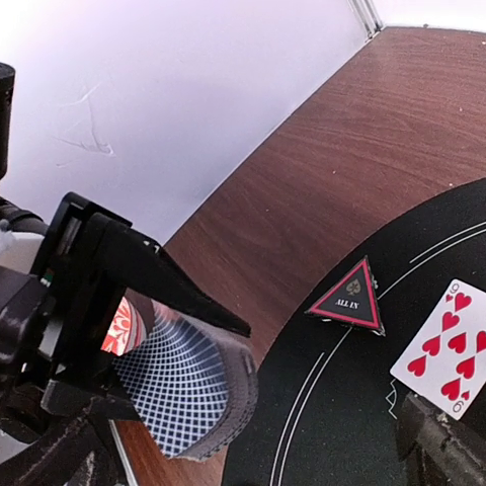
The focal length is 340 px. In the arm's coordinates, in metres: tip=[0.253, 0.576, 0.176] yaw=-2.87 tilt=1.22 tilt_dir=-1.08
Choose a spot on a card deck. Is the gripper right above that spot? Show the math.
Card deck: at (456, 349)
Going straight down, the gripper lands at: (376, 454)
Gap right in the picture ≈ 0.068 m
Gap up in the picture ≈ 0.055 m
Picture right, in the arm's axes = (cos(yaw), sin(yaw)) = (cos(-2.87), sin(-2.87)) = (-0.963, -0.268)
Picture up, in the arm's axes = (-sin(yaw), cos(yaw)) = (0.268, -0.963)
Move = gap right × picture right + gap up × picture up = 0.068 × (-0.963, -0.268) + 0.055 × (0.268, -0.963) = (-0.051, -0.071) m
Goal = tip + move = (0.253, 0.576) + (-0.051, -0.071) = (0.202, 0.505) m
Distance to move = √((-0.051)² + (-0.071)²) = 0.087 m
Lined up (within 0.02 m)? 0.087 ≥ 0.02, so no
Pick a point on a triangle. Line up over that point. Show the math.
Triangle: at (348, 303)
Going straight down, the gripper lands at: (376, 454)
Gap right in the picture ≈ 0.001 m
Gap up in the picture ≈ 0.114 m
Picture right, in the arm's axes = (cos(yaw), sin(yaw)) = (cos(-2.87), sin(-2.87)) = (-0.963, -0.268)
Picture up, in the arm's axes = (-sin(yaw), cos(yaw)) = (0.268, -0.963)
Move = gap right × picture right + gap up × picture up = 0.001 × (-0.963, -0.268) + 0.114 × (0.268, -0.963) = (0.030, -0.110) m
Goal = tip + move = (0.253, 0.576) + (0.030, -0.110) = (0.283, 0.466) m
Distance to move = √(0.030² + (-0.110)²) = 0.114 m
Lined up to begin with (within 0.02 m)? 0.114 ≥ 0.02, so no
